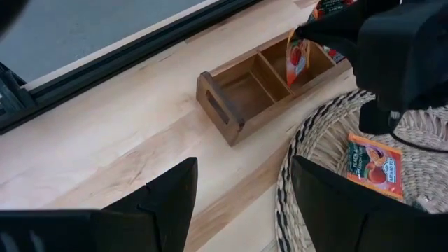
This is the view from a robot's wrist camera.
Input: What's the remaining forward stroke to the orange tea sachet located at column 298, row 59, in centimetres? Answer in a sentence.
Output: Only counting the approach direction, the orange tea sachet located at column 298, row 59 is forward of the fingertip plane by 17.5 centimetres.
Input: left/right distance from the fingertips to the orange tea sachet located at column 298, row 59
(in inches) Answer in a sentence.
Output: The lateral shift required before the jaws line up with the orange tea sachet located at column 298, row 59 is 2.9 inches right.
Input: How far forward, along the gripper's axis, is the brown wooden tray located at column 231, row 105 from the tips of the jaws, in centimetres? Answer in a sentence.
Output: The along-axis distance from the fingertips to the brown wooden tray located at column 231, row 105 works out to 12.0 centimetres.
